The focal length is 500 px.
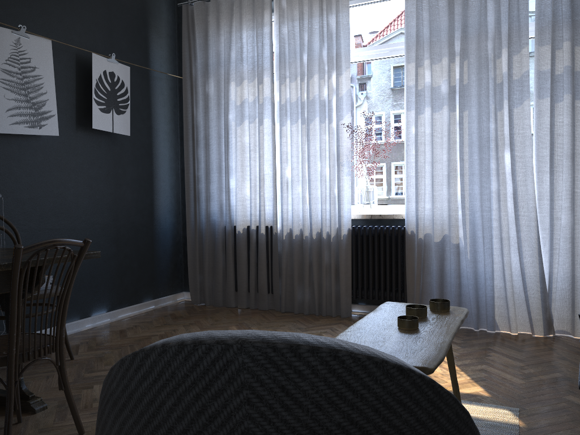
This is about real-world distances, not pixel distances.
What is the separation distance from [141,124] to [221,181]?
0.86 metres

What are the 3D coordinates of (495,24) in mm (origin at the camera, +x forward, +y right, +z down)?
(3481, 1427, -1393)

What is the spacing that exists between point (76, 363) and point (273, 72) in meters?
3.01

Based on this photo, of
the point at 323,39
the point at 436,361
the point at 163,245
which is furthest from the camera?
the point at 163,245

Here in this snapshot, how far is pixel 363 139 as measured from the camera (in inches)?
156

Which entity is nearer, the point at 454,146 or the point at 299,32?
the point at 454,146

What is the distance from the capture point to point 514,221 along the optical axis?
3.52 meters

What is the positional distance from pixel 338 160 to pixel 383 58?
3.31ft

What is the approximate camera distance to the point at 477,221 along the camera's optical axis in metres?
3.63

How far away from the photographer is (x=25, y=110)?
3.29m

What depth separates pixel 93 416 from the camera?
224 centimetres

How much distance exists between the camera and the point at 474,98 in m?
3.61

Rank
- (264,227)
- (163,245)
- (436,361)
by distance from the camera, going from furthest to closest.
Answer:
(163,245) → (264,227) → (436,361)

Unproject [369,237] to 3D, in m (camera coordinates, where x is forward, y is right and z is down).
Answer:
(4.00, 0.63, 0.09)

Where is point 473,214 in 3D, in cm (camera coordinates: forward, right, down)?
(362, 132, -8)

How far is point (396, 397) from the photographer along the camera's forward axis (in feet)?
1.56

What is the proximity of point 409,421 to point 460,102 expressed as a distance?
137 inches

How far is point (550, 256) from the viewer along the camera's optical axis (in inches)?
135

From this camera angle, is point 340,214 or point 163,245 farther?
point 163,245

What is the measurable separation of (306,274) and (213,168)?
4.34 ft

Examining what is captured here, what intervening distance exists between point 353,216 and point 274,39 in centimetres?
163

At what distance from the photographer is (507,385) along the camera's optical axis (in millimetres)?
2530

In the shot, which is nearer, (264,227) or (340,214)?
(340,214)
